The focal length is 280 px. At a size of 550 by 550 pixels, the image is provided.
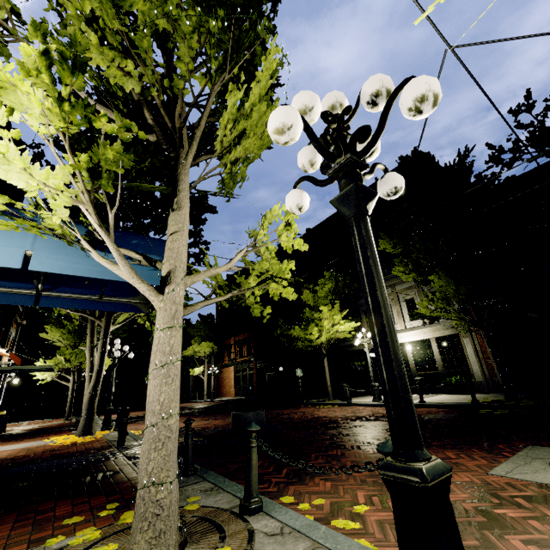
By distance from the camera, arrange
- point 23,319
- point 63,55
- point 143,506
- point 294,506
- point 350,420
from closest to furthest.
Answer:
point 63,55 → point 143,506 → point 294,506 → point 350,420 → point 23,319

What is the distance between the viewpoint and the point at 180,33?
3541mm

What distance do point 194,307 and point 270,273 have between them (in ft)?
4.75

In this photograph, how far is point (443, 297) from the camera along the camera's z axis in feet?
34.8

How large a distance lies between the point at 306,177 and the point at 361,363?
63.7ft

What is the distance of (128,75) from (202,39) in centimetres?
108

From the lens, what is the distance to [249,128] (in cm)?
450

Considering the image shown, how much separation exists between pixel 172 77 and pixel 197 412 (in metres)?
18.9

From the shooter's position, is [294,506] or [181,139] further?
[181,139]

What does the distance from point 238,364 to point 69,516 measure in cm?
3001

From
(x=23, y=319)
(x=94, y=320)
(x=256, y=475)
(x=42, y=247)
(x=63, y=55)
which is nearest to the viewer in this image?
(x=63, y=55)

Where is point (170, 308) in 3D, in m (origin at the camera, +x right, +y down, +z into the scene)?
(-1.21, 0.38, 3.17)

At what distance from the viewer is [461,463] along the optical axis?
4469mm

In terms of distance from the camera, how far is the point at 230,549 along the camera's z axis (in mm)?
2354

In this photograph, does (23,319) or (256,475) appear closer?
(256,475)

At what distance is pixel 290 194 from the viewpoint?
2.64 m

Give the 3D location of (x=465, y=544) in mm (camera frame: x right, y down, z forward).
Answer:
(1682, 2380, 2430)

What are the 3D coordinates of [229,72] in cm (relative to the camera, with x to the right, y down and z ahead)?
(-64, -289, 393)

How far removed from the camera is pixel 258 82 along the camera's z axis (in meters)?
4.11

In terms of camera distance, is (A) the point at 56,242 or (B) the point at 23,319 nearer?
(A) the point at 56,242

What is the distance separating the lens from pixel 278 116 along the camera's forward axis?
1.80 m

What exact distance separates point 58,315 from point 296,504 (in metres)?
13.8

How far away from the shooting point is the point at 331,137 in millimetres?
2188
